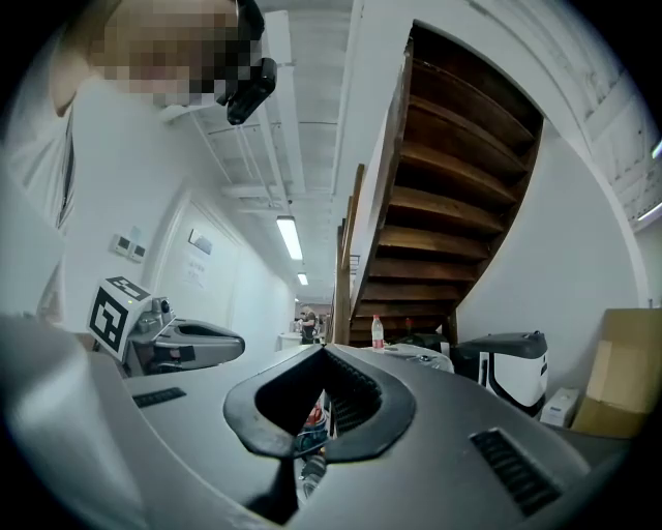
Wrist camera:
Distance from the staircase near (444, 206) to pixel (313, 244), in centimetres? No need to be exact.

about 219 centimetres

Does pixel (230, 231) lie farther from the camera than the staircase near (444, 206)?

yes

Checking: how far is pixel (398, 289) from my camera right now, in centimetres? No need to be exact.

about 137 centimetres

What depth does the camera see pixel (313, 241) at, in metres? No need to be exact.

about 2.67 metres

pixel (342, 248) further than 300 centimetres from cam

no

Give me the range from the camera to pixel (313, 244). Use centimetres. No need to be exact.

about 278 centimetres

